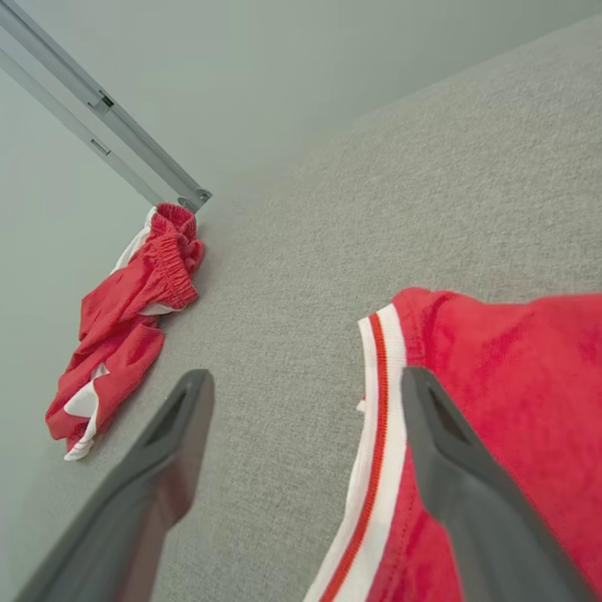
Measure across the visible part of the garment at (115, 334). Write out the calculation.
Physical size ~ 25.1 cm
Edge pixels: (51, 433), (193, 215)
Size in pixels = sqrt((193 - 51)**2 + (433 - 215)**2) = 260 px
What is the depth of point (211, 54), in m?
0.77
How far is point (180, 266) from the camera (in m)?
0.38
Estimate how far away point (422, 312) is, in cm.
17.9
